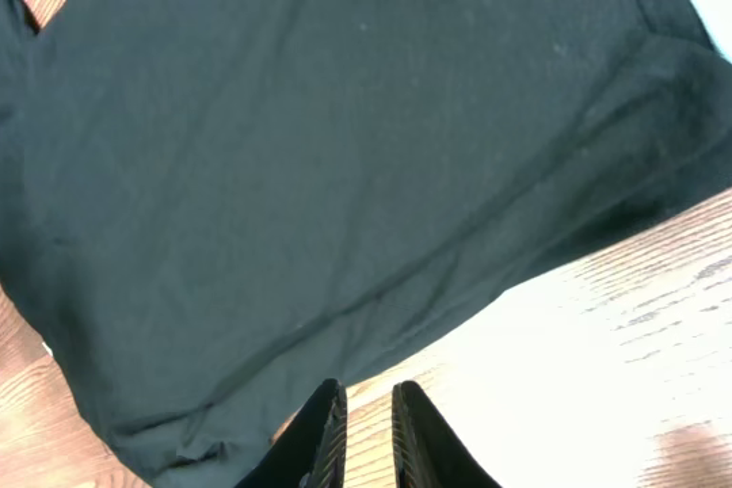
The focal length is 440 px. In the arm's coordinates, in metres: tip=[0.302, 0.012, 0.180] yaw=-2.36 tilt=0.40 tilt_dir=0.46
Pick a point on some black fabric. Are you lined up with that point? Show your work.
Black fabric: pixel (267, 178)
Going straight down, the gripper lands at: (486, 213)
Offset right in the image ≈ -0.156 m
Offset up in the image ≈ 0.010 m
Image right, in the arm's axes = (cos(yaw), sin(yaw)) = (cos(-2.36), sin(-2.36)) = (-0.710, -0.704)
Image up, in the arm's axes = (-sin(yaw), cos(yaw)) = (0.704, -0.710)
Move = offset right × image right + offset up × image up = -0.156 × (-0.710, -0.704) + 0.010 × (0.704, -0.710) = (0.118, 0.103) m
Target = tip + move = (0.302, 0.012) + (0.118, 0.103) = (0.420, 0.115) m
Distance to move = √(0.118² + 0.103²) = 0.157 m
Lined up (within 0.02 m)? 0.157 ≥ 0.02, so no
